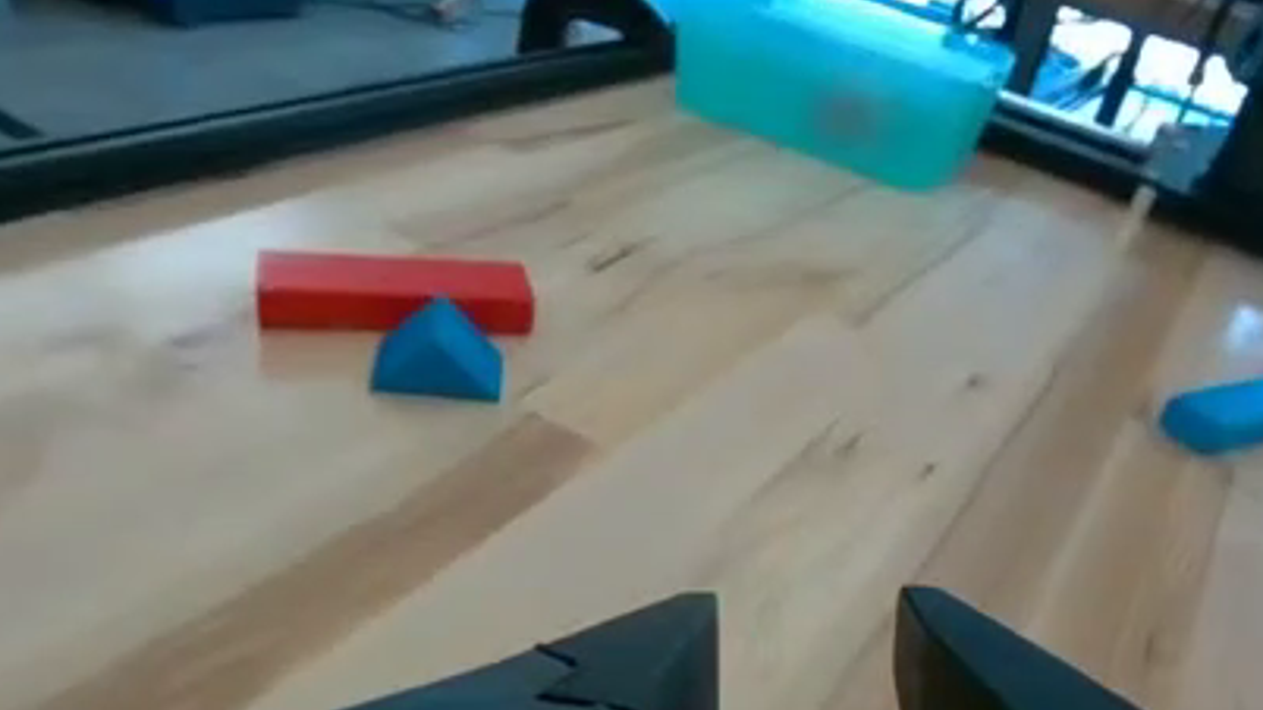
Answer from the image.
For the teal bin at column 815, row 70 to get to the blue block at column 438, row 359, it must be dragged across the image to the left.
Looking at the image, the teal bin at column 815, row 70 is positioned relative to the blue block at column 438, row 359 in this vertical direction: up.
